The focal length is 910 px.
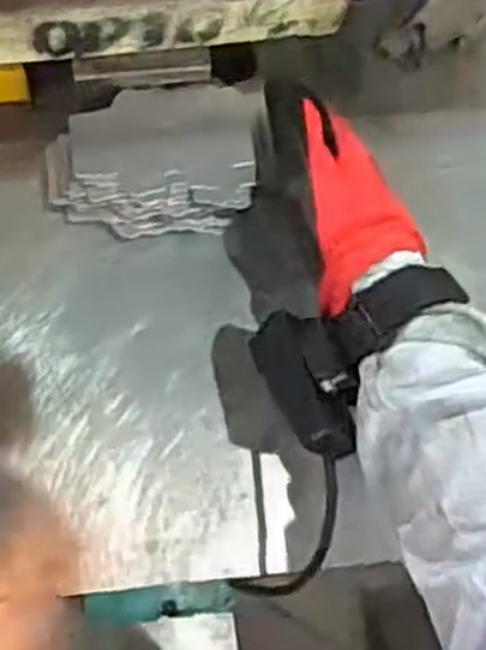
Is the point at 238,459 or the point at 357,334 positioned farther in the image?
the point at 238,459

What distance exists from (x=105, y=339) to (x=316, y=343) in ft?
0.48

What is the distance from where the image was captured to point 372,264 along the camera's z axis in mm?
434

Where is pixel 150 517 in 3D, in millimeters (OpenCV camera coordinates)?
(-51, 103, 511)

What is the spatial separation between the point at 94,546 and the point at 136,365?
99 millimetres

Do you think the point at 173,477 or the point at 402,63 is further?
the point at 402,63

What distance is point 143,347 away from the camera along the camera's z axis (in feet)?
1.74

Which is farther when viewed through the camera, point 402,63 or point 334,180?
point 402,63

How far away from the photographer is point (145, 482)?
1.686 ft

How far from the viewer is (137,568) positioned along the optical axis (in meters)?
0.51

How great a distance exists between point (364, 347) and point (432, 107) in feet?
0.74

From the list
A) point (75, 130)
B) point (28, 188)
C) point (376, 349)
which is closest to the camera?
point (376, 349)

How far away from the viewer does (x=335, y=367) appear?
1.409 ft

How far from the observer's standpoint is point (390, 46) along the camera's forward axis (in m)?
0.58

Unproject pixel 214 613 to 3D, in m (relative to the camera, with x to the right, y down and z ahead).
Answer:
(-0.042, 0.377, 1.275)

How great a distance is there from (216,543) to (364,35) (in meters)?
0.32

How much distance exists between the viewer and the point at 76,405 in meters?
0.52

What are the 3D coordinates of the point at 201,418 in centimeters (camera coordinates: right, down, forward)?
(-2.4, 5.2, 52.3)

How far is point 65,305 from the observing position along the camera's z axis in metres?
0.53

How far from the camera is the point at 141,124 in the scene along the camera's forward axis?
1.632ft

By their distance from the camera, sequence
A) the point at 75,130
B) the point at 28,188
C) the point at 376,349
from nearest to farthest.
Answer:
the point at 376,349 < the point at 75,130 < the point at 28,188

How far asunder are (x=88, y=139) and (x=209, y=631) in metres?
0.93

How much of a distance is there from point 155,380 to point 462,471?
0.20 meters
